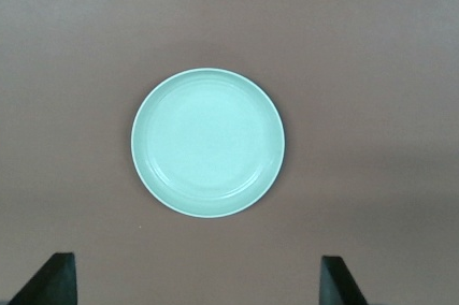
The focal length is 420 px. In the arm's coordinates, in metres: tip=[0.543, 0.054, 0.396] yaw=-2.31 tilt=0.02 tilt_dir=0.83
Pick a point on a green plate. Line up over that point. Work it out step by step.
Green plate: at (209, 130)
Going straight down, the gripper lands at: (224, 123)
Gap right in the image ≈ -0.020 m
Gap up in the image ≈ -0.009 m
Image right, in the arm's axes = (cos(yaw), sin(yaw)) = (cos(-2.31), sin(-2.31)) = (-0.674, -0.739)
Image up, in the arm's axes = (-sin(yaw), cos(yaw)) = (0.739, -0.674)
Move = gap right · image right + gap up · image up = -0.020 · (-0.674, -0.739) + (-0.009) · (0.739, -0.674) = (0.007, 0.021) m
New position = tip + move = (0.543, 0.054) + (0.007, 0.021) = (0.550, 0.075) m
Distance to move = √(0.007² + 0.021²) = 0.022 m
Lined up before the move (within 0.02 m)? 0.022 ≥ 0.02, so no
